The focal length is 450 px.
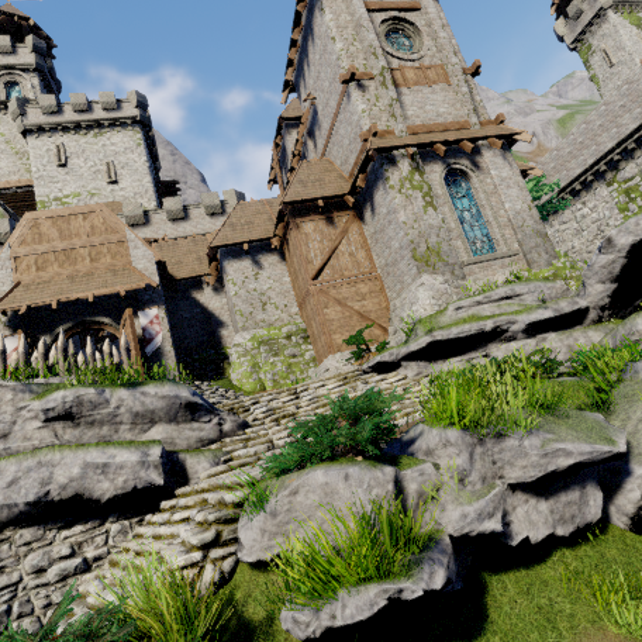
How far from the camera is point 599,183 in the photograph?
26.2 m

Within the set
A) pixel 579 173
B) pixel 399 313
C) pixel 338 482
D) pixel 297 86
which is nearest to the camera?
pixel 338 482

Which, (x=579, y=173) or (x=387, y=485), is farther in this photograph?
(x=579, y=173)

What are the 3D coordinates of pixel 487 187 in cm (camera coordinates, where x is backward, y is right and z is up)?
(-1750, 663, 529)

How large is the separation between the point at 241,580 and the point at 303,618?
1729mm

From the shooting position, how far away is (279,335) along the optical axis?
19886 millimetres

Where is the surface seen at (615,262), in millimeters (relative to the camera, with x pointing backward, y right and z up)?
(-12695, 8559, 1703)

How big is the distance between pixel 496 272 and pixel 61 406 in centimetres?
1422

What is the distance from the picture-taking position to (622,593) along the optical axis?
17.8ft

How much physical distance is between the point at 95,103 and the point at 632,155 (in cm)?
4491

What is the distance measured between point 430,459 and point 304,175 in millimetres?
16567

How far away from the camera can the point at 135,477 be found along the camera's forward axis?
10.0 metres

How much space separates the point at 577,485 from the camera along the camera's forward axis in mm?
6150

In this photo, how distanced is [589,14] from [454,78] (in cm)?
4334

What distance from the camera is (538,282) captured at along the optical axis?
1414cm

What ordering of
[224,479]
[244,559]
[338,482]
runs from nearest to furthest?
[338,482] < [244,559] < [224,479]

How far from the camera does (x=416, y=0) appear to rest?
19.8 meters

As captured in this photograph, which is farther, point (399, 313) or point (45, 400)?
point (399, 313)

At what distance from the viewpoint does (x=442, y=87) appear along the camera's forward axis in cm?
1858

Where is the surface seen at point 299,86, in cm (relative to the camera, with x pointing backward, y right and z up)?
(-2375, -113, 1249)

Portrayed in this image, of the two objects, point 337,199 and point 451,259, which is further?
point 337,199

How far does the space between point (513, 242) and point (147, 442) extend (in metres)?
14.3

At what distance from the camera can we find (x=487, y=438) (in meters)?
6.12
